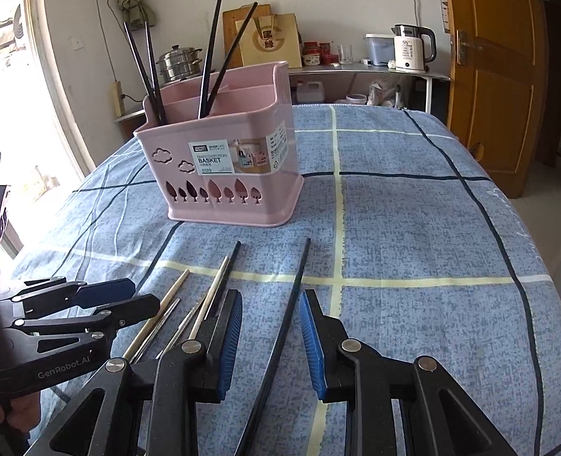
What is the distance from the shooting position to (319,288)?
0.18 metres

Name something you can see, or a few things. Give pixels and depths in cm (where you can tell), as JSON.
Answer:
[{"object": "steel steamer pot", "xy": [179, 64], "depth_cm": 113.0}, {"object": "white electric kettle", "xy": [411, 54], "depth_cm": 82.2}, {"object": "lone black chopstick", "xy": [282, 329], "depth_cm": 15.7}, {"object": "wooden door", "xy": [494, 72]}]

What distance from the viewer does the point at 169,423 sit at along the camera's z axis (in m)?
0.04

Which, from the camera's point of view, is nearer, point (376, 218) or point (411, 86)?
point (376, 218)

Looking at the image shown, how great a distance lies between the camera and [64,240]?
0.28 m

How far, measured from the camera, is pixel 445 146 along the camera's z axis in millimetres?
329

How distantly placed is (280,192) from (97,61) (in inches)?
62.36

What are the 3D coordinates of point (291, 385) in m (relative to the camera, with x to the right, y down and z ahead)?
(0.008, 0.092, 0.129)

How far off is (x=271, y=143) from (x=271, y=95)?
4.9 cm

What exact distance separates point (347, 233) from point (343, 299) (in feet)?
0.22

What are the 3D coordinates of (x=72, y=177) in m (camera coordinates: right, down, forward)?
(-1.278, -0.325, 1.167)

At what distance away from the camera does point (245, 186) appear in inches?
8.78

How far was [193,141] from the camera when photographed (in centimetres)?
20.1

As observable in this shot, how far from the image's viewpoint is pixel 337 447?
9.5 cm

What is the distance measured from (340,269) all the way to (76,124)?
1.50 metres

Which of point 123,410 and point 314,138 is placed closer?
point 123,410

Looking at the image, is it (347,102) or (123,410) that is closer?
(123,410)

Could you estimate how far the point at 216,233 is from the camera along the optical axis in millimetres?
239
